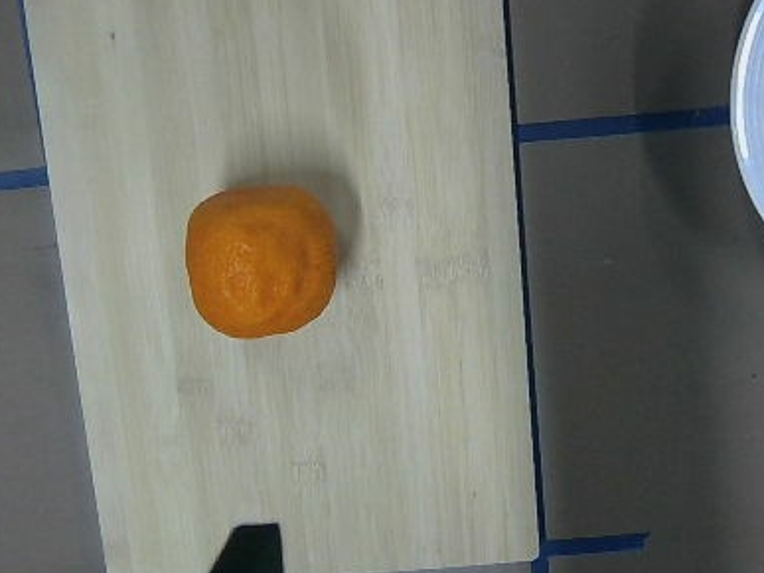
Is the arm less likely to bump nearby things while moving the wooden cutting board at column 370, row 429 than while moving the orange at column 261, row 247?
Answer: No
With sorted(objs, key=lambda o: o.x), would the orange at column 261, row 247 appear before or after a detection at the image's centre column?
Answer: Before
